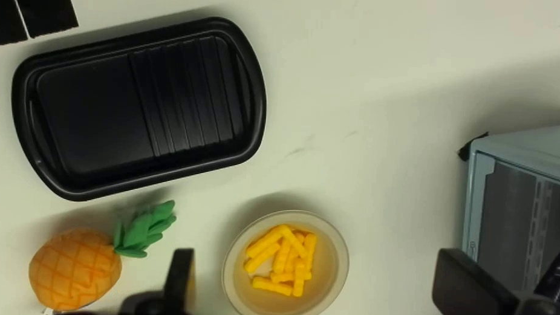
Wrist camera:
1. Set the gripper width for the bowl at (273, 309): how wide is it? Round it. Say it as you would aloud.
sixteen centimetres
